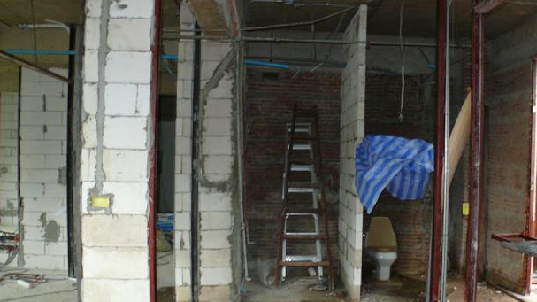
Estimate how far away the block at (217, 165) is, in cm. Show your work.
Edges: (202, 164), (233, 164)
Actual size ≈ 33.8 cm
Size in pixels = 233 - 202 = 31 px
Focal length ≈ 720 px
Distance from the camera = focal length × actual size / size in pixels = 720 × 33.8 / 31 = 785.0 cm
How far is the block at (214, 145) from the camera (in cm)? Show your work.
Edges: (201, 145), (232, 145)
Actual size ≈ 33.0 cm
Size in pixels = 232 - 201 = 31 px
Distance from the camera = focal length × actual size / size in pixels = 720 × 33.0 / 31 = 766.5 cm
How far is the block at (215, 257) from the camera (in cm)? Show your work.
Edges: (199, 257), (231, 257)
Actual size ≈ 35.4 cm
Size in pixels = 231 - 199 = 32 px
Distance from the camera = focal length × actual size / size in pixels = 720 × 35.4 / 32 = 796.5 cm
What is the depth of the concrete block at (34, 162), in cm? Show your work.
Edges: (20, 161), (45, 161)
Actual size ≈ 35.6 cm
Size in pixels = 45 - 20 = 25 px
Distance from the camera = focal length × actual size / size in pixels = 720 × 35.6 / 25 = 1025.3 cm
